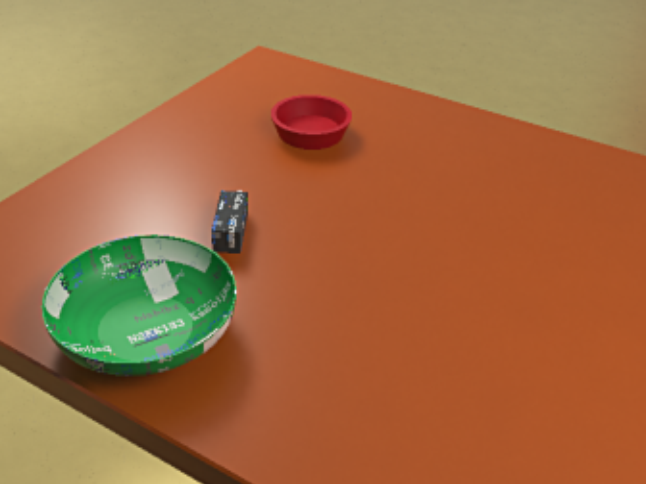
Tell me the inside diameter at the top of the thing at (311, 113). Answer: 0.07m
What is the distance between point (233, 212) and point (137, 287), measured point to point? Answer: 0.10m
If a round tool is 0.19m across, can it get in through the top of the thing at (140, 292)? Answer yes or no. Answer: No
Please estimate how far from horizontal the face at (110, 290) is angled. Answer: 26°
